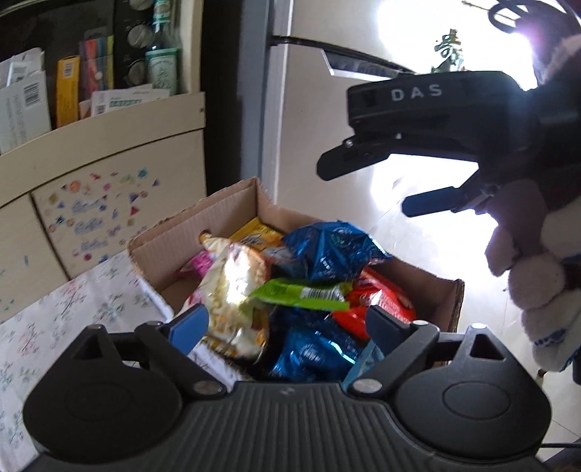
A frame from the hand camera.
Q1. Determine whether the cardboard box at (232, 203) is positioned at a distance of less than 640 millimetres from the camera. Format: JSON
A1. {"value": true}

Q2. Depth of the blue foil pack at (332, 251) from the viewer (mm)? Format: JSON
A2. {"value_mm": 231}

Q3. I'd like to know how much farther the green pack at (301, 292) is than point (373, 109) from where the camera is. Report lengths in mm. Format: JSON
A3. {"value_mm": 99}

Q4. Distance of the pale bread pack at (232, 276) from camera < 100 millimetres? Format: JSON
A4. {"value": false}

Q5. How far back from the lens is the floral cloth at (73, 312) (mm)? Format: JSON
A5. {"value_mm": 256}

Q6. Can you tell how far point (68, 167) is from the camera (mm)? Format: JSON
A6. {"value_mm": 236}

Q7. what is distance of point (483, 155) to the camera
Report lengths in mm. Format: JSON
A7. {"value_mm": 90}

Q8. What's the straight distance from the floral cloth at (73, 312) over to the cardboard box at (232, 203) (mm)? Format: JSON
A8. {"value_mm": 257}

